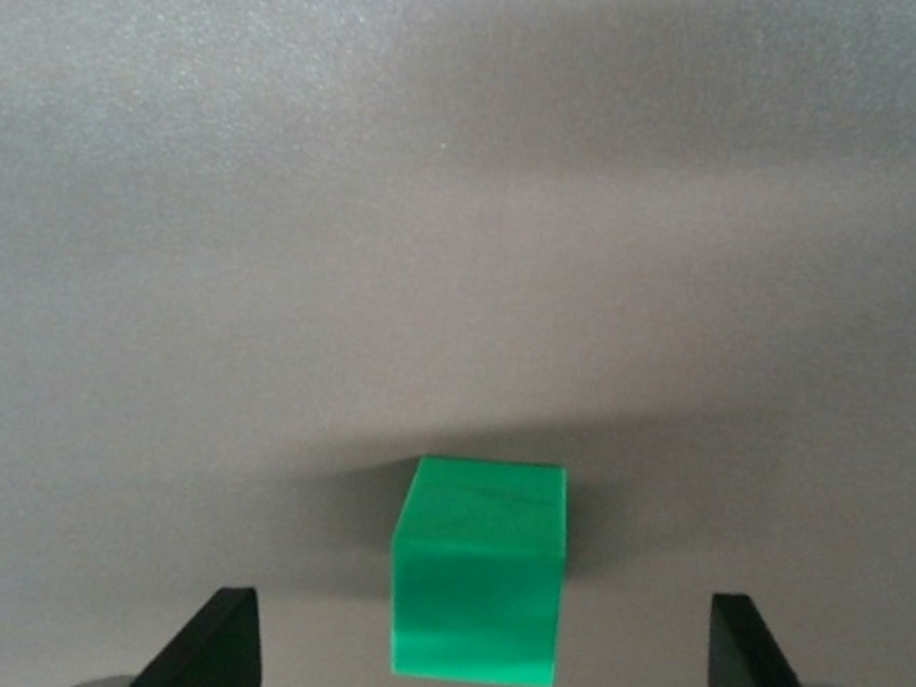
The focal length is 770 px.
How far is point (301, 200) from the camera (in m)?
0.153
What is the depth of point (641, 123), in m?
0.147
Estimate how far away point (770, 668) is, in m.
0.120
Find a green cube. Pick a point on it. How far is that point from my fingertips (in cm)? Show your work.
Where the fingertips would meet: at (486, 641), depth ≈ 16.4 cm
Green cube: at (479, 569), depth ≈ 14.6 cm
Forward = object depth − fingertip depth = 14.6 − 16.4 = -1.8 cm
Right of the fingertips ≈ 0.0 cm
Down from the fingertips ≈ -2.1 cm
Total distance = √(forward² + right² + down²) = √((-1.8)² + 0.0² + (-2.1)²) = 2.8 cm
